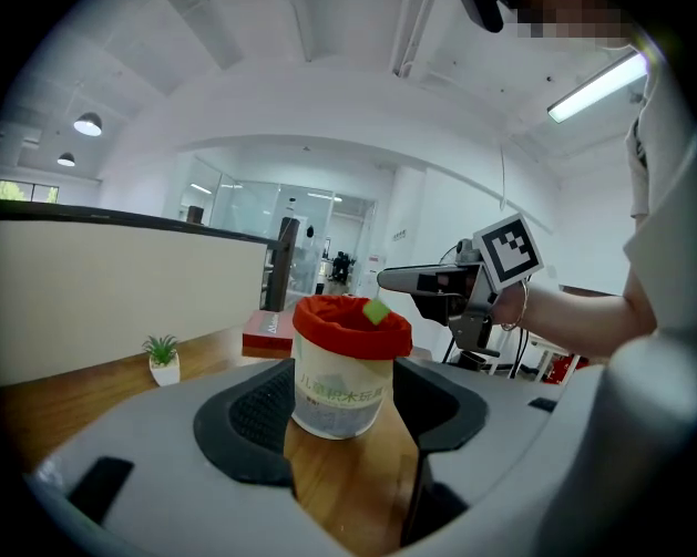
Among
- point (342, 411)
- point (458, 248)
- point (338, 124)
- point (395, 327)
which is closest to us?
point (342, 411)

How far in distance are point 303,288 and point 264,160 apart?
3.078 metres

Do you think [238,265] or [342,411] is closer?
[342,411]

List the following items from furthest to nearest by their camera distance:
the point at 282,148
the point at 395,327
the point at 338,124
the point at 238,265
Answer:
the point at 282,148 → the point at 338,124 → the point at 238,265 → the point at 395,327

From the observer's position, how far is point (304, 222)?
342.4 centimetres

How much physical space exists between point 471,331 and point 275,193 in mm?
4088

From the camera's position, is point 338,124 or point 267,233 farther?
point 267,233

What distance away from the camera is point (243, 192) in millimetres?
3257

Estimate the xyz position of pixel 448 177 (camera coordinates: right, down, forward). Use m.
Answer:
(1.056, -1.064, 1.459)

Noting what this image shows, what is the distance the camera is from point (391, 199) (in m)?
3.072

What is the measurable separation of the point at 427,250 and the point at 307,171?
118.92 inches

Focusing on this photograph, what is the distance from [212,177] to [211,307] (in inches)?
148.95

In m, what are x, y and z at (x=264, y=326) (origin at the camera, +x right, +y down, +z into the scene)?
(-0.239, 0.136, 0.436)

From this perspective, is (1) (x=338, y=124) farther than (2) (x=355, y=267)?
No

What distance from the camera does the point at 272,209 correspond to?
10.936 ft

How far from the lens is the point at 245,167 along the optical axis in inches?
120.65

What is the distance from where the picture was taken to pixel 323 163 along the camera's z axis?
3077mm

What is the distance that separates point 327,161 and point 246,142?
6.363 ft

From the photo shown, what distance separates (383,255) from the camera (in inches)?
105.46

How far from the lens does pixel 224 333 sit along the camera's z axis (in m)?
0.390

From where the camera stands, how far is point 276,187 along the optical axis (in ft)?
10.734

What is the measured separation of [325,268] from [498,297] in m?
3.907

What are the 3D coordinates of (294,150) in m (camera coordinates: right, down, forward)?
(-1.162, -2.774, 2.975)
